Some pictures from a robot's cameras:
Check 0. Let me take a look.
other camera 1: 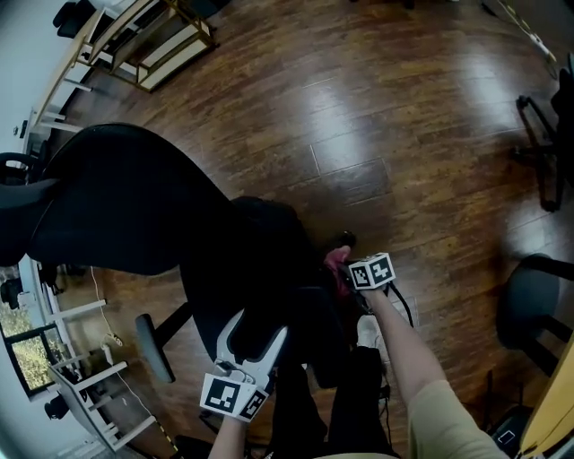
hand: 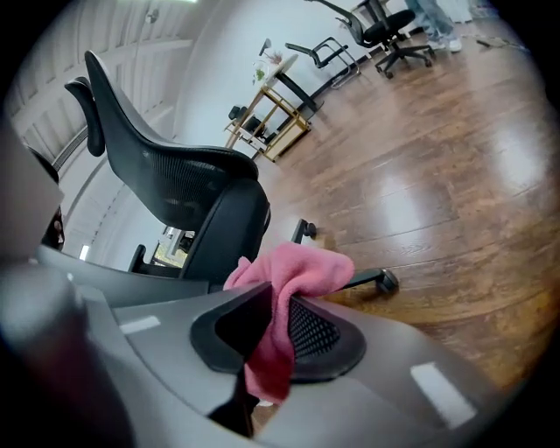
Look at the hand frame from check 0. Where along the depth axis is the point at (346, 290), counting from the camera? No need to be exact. 15 inches, roughly.
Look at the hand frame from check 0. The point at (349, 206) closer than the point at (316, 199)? yes
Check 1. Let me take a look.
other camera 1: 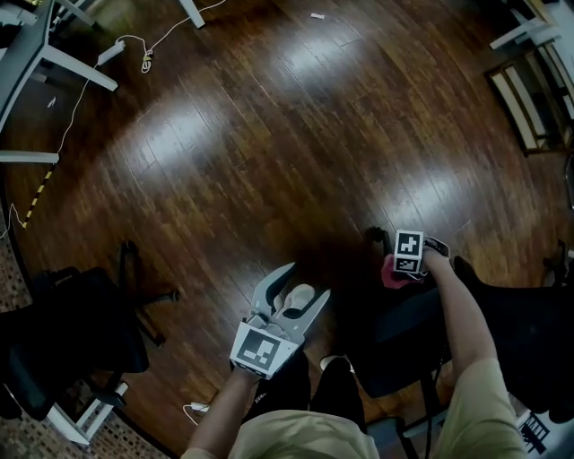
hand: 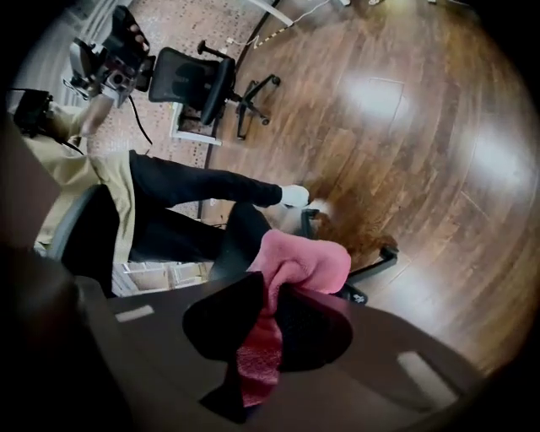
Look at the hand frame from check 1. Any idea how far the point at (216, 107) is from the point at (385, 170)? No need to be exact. Approximately 40 inches.
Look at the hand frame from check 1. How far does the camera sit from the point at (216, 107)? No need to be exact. 26 inches.
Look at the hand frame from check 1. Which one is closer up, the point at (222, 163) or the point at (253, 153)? The point at (253, 153), it seems.
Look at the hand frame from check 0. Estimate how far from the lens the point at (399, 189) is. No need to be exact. Depth: 15 inches.
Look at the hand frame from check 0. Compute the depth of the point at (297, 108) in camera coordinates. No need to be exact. The point at (297, 108) sits about 87 inches away.
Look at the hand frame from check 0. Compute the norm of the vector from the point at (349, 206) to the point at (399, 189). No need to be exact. About 8 inches.
